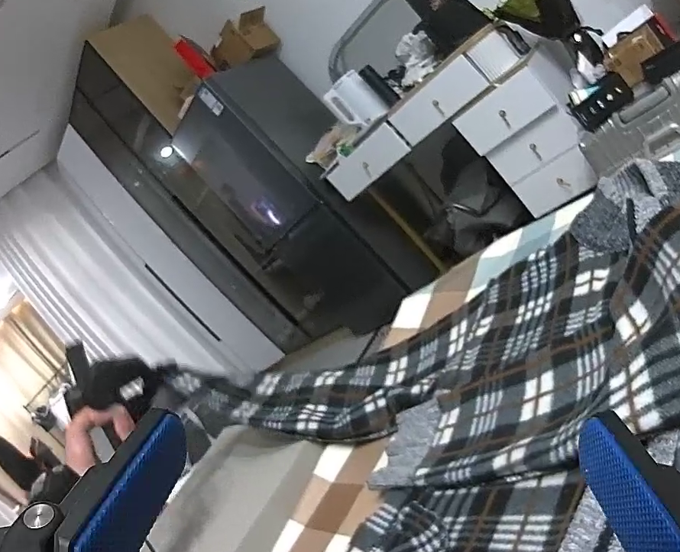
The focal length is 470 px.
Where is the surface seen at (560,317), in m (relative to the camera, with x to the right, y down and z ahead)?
(0.183, 0.035, 0.363)

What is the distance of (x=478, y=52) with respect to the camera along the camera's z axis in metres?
1.32

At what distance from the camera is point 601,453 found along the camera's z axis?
0.09 m

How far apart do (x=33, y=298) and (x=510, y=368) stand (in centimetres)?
335.3

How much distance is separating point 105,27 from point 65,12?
1.423 feet

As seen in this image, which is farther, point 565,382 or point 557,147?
point 557,147

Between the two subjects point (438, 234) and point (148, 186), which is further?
point (148, 186)

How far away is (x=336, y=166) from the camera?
182.4 centimetres

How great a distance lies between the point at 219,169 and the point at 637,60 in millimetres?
1825

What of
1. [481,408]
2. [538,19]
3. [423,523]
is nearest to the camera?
[423,523]

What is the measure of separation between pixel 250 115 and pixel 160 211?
1.13 metres

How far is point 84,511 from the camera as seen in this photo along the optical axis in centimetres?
7.1

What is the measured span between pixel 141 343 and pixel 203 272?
29.26 inches

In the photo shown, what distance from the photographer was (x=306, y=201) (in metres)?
2.02

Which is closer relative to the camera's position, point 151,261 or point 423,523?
point 423,523

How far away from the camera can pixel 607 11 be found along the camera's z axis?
1318mm

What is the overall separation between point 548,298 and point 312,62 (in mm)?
2052

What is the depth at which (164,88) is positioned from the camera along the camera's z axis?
2310 mm

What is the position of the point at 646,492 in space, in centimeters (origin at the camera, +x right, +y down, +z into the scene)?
(5.8, 4.2, 7.0)

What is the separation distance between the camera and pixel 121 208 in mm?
2948

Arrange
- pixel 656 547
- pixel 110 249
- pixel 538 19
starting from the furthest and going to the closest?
pixel 110 249
pixel 538 19
pixel 656 547

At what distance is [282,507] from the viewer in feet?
1.52

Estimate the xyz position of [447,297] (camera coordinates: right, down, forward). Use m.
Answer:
(0.139, 0.028, 0.604)
